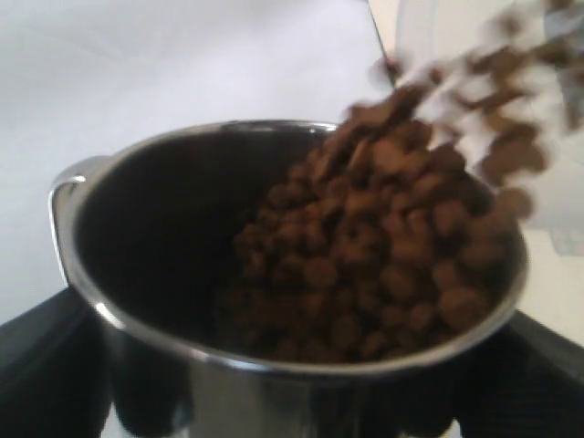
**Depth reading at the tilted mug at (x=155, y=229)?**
12.7 cm

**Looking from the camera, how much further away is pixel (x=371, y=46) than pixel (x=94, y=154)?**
8.2 cm

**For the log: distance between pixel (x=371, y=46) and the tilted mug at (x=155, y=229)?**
33.7 cm

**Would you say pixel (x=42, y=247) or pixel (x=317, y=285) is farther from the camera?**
Pixel (x=42, y=247)

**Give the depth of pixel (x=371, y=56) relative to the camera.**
40.9 cm

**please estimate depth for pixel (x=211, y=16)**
35.4 cm

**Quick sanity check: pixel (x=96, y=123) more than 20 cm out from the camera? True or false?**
True

